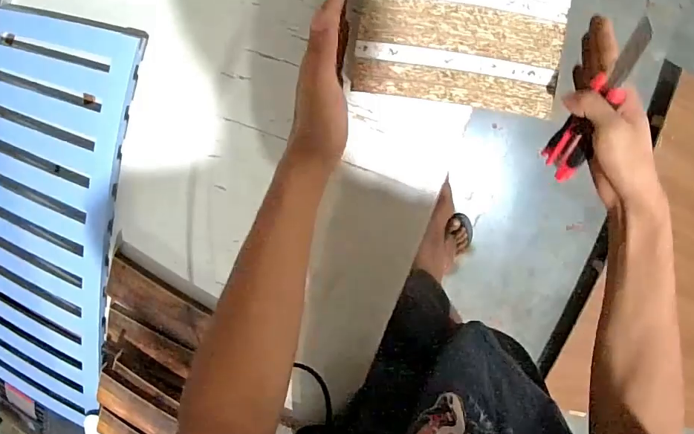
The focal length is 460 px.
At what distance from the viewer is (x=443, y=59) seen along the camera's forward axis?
37.8 cm

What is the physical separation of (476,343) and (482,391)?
3.56 inches

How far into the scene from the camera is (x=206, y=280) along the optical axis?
52.9 centimetres

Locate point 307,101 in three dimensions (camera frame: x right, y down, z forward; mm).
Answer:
(-31, -88, 341)

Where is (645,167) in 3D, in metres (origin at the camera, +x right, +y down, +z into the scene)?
(0.232, -0.040, 0.303)

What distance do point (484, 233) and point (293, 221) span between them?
103.6 centimetres

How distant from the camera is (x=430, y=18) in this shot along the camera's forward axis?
1.213ft

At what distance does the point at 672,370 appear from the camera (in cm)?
29.1

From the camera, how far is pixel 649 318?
1.012 feet

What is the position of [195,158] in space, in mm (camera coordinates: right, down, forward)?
(-172, -65, 495)

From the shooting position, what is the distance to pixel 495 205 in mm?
1284

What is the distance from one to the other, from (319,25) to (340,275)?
0.931 feet

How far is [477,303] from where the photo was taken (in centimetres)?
130.6

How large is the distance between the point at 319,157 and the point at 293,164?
0.069 feet

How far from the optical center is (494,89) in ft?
1.25

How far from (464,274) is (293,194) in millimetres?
1055

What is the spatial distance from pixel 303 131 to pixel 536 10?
23.1 centimetres

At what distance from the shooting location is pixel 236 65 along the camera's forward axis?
1.526ft
